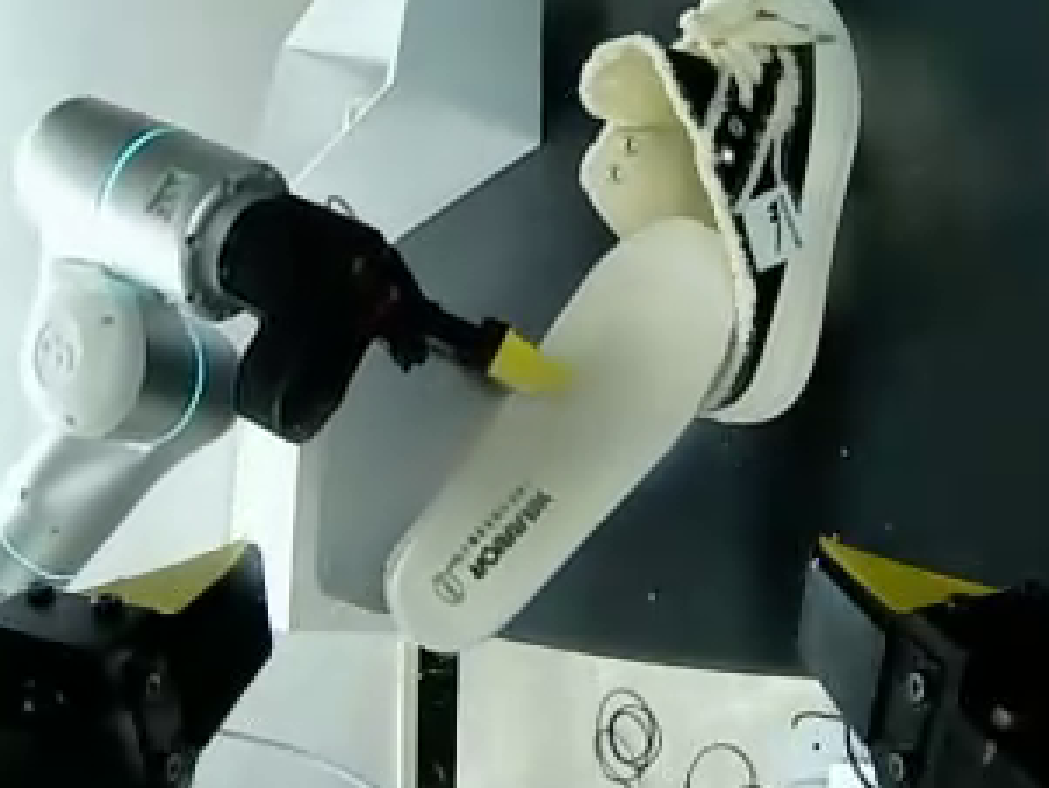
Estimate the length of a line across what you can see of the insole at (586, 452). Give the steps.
Physical size: about 7.2 cm
Edges: (509, 398), (634, 486)
Apparent size = sqrt((634 - 509)^2 + (486 - 398)^2) = 153 px
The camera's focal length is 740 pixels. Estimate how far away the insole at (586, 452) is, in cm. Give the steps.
Depth = focal length * physical size / apparent size = 740 * 7.2 / 153 = 34.8 cm
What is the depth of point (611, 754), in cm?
128.9
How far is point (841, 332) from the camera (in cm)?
34.6
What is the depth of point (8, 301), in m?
1.297
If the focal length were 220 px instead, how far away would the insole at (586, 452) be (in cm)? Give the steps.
Depth = focal length * physical size / apparent size = 220 * 7.2 / 153 = 10.4 cm
